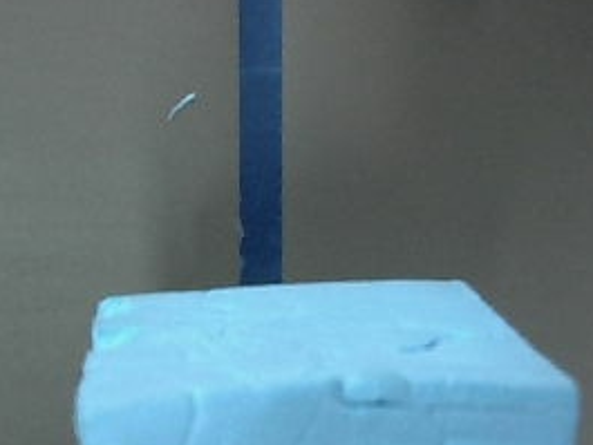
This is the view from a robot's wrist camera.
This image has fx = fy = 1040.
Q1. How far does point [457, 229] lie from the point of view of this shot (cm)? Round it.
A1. About 24 centimeters

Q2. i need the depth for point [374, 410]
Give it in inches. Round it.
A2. About 5 inches

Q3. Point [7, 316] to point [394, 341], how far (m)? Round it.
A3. About 0.12 meters

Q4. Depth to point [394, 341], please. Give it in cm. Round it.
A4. About 14 centimeters

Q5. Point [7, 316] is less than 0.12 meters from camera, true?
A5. Nope

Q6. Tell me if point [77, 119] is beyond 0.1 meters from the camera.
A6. Yep

